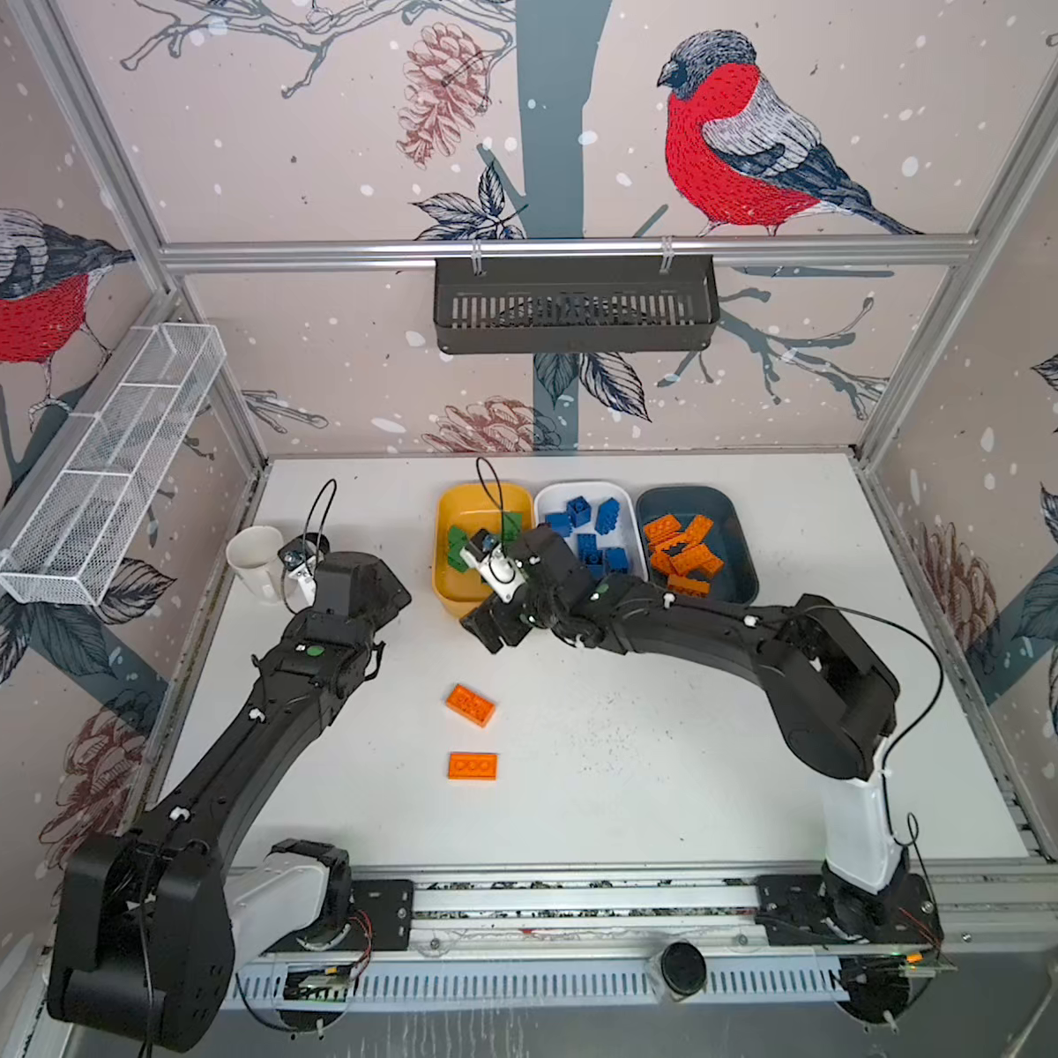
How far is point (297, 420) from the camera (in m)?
1.22
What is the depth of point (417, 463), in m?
1.25
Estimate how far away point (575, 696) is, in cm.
92.7
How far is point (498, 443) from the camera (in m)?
1.26
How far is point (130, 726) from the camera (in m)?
0.90
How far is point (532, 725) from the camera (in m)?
0.90
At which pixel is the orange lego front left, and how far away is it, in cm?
(463, 764), 85.4 cm
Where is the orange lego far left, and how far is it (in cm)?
(465, 702), 90.7 cm
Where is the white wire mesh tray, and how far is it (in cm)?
(155, 386), 89.4 cm
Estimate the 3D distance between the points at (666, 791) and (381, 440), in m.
0.80
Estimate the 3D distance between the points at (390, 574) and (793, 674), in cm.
47.9
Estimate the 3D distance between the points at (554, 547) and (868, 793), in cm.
37.1
